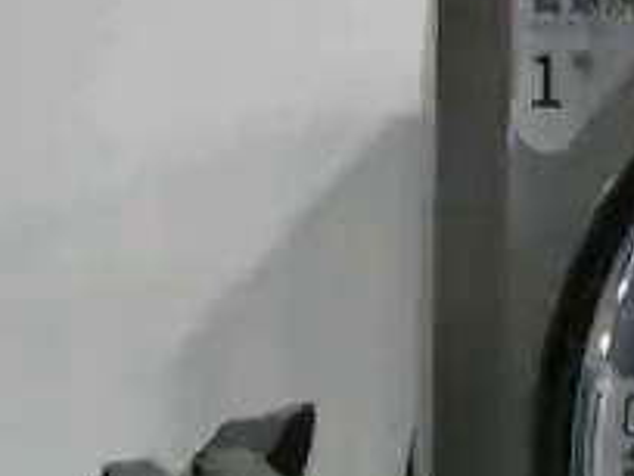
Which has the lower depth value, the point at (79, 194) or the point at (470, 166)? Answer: The point at (470, 166).
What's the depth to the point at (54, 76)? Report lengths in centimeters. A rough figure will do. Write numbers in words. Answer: One hundred forty-seven centimetres.
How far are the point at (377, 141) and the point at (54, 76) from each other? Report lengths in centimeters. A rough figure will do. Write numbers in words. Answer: Forty-five centimetres.
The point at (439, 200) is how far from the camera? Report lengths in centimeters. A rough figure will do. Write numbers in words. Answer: Sixty-two centimetres.
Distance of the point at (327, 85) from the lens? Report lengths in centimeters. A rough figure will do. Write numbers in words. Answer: One hundred forty-five centimetres.
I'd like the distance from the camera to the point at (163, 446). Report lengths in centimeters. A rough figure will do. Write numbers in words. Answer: One hundred thirty-eight centimetres.
